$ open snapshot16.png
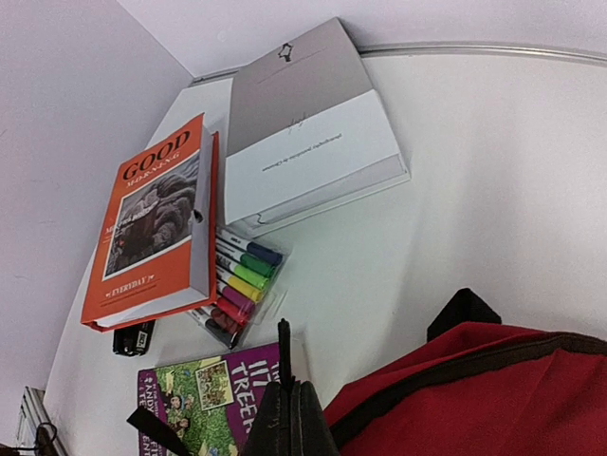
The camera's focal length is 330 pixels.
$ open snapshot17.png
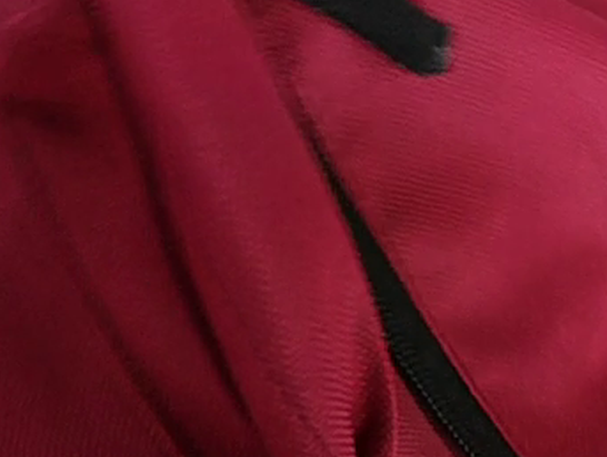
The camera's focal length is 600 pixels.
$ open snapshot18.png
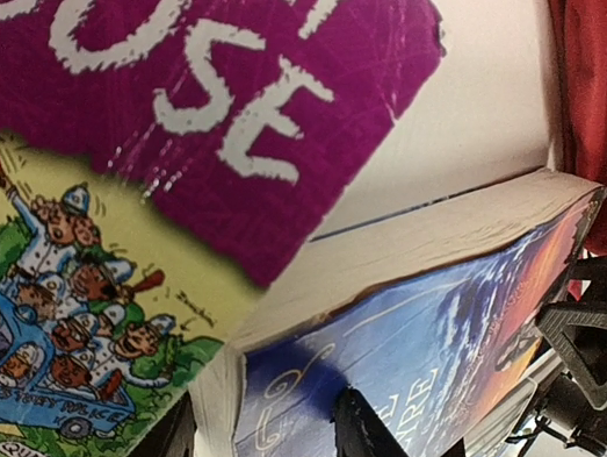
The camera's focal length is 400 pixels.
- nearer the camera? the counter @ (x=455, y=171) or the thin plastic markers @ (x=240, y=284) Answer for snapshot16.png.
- The counter
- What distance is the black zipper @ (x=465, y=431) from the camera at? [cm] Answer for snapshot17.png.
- 9.5cm
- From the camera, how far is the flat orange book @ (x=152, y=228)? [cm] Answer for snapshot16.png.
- 34.0cm
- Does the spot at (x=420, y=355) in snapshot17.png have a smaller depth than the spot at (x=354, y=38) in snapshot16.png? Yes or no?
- Yes
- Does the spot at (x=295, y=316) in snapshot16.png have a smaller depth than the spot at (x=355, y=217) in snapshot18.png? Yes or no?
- No
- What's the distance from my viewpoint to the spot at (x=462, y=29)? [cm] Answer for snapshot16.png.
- 31.4cm
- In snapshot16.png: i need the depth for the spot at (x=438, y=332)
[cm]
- 20.5cm
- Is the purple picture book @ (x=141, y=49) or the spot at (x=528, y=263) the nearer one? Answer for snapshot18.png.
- The purple picture book @ (x=141, y=49)
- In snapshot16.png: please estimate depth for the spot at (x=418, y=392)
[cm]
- 16.2cm
